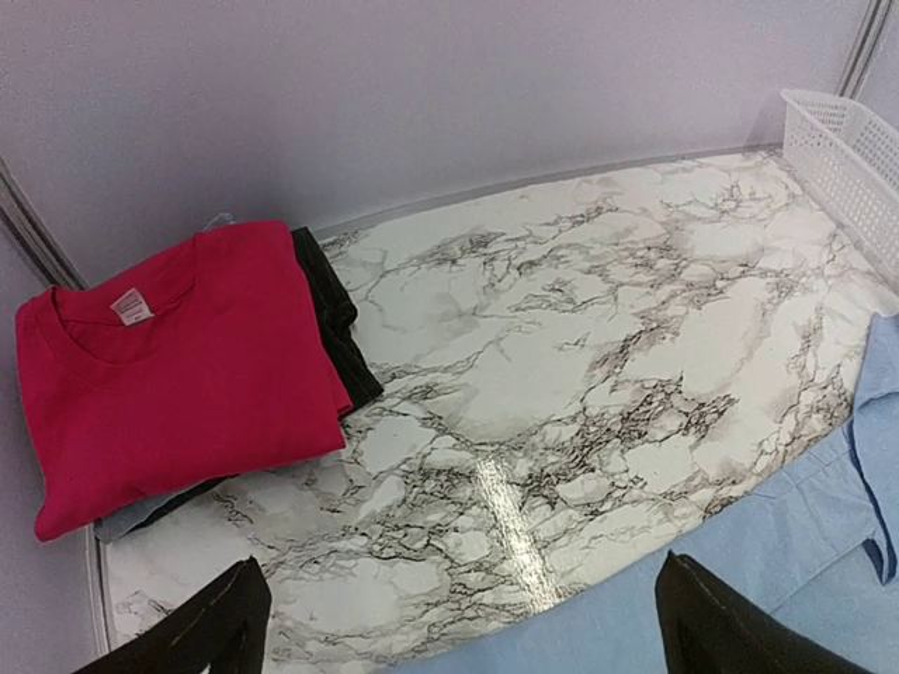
Query: Which way should the pale tag at (132, 309) slide to get closer to the centre of the photo, right or left?
Result: right
Query: Should someone push the pale tag at (132, 309) rightward, as the camera sees it, to bring it within the gripper's reach?
Result: yes
